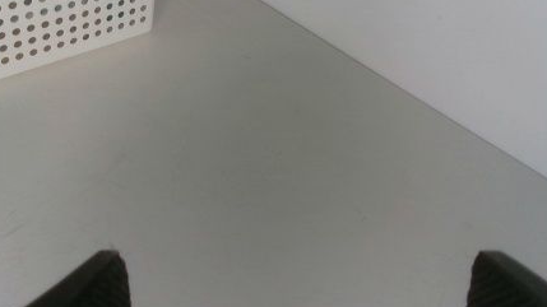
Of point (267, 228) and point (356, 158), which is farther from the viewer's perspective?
point (356, 158)

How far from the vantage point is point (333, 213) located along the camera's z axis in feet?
1.894

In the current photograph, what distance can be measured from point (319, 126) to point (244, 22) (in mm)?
223

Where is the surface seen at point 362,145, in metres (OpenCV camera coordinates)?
(0.101, -0.009, 0.656)

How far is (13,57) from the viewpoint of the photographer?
600 mm

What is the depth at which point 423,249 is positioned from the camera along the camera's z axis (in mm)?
563

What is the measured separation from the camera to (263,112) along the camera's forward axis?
2.199 feet

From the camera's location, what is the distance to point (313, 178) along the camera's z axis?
60.8 cm

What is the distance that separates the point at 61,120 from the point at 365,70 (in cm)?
38.5

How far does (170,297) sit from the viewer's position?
0.482 metres

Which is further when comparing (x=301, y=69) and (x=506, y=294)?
(x=301, y=69)

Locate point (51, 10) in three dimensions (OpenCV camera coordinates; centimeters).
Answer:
(-22.9, -14.7, 59.2)

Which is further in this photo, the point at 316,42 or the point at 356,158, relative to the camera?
the point at 316,42

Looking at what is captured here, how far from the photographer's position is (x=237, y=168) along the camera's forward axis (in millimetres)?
602

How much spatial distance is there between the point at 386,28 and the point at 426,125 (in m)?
0.127

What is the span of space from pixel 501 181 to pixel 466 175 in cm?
4.1

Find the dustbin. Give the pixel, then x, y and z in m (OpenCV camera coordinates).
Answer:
[42, 14], at (-0.236, -0.142, 0.588)

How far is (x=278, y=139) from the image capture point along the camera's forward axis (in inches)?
25.31
